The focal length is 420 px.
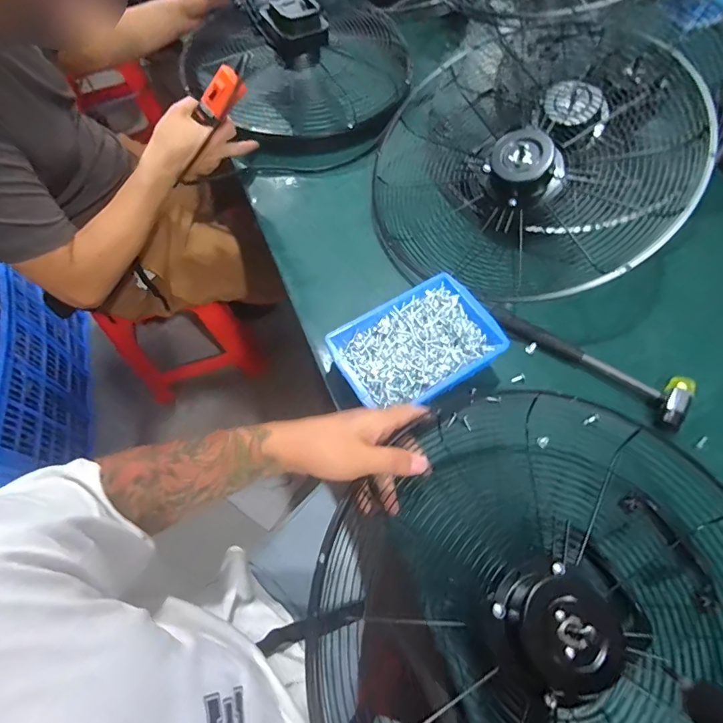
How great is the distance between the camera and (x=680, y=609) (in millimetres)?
410

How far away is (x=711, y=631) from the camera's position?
392 mm

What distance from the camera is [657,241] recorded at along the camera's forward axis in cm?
51.0

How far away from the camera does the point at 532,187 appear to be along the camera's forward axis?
0.621 m

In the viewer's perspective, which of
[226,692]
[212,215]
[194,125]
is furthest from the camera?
[212,215]

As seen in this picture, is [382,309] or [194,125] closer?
[382,309]

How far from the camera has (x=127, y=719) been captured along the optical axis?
213 mm

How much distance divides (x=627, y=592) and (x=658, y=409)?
233 mm

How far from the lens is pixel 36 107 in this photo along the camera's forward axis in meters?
0.627

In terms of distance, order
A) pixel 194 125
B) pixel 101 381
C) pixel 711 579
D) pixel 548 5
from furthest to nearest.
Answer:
pixel 101 381 → pixel 548 5 → pixel 194 125 → pixel 711 579

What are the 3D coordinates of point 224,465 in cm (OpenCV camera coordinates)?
(-12.8, 9.7, 38.6)

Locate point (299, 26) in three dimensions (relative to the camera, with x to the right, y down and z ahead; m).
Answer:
(-0.109, -0.585, 0.725)

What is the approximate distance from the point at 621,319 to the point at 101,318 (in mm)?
1098

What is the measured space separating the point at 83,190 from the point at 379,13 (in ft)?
2.202

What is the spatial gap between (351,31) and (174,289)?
60.3cm

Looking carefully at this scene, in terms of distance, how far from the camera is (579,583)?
0.426 metres

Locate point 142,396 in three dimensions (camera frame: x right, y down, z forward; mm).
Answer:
(-696, 112, 1321)

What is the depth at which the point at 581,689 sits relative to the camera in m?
0.346

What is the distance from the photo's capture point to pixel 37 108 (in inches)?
24.75

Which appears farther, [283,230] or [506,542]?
[283,230]

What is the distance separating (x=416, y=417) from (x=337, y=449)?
3.76 inches

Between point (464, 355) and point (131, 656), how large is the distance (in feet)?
1.417

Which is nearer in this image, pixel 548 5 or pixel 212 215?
pixel 548 5
